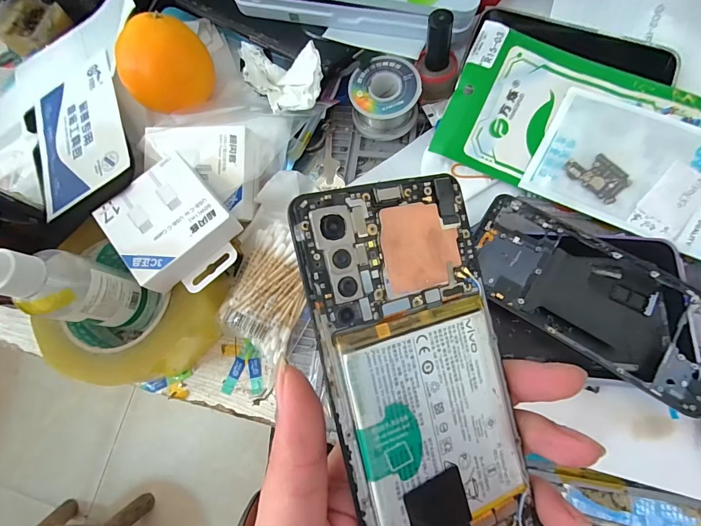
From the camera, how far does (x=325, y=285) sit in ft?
0.402

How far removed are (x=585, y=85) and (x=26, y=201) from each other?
42.2 centimetres

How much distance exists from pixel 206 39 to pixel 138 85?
0.093 metres

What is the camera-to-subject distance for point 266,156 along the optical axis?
0.275 m

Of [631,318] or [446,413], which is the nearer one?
[446,413]

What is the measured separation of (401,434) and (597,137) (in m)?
0.255

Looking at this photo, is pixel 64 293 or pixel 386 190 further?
pixel 64 293

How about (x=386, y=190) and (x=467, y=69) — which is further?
(x=467, y=69)

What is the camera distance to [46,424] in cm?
105.2

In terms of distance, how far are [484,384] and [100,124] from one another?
326 mm

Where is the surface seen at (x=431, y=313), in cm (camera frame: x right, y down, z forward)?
(3.1, 1.9, 13.5)

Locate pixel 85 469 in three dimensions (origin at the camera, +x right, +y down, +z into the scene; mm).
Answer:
(-739, 577, 995)

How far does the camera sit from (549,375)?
13.9cm

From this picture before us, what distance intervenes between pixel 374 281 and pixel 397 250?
1.5cm

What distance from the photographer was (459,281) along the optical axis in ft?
0.465

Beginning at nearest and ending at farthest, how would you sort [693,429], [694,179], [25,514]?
[693,429]
[694,179]
[25,514]

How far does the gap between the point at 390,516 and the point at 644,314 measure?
215mm

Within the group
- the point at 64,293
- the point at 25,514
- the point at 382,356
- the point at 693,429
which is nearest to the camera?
the point at 382,356

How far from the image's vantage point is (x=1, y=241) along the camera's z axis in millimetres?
231

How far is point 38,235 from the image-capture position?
0.255m

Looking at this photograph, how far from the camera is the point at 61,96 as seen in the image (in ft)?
1.000

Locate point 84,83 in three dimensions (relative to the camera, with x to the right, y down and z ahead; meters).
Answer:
(-0.225, -0.151, 0.302)

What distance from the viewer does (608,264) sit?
0.241m
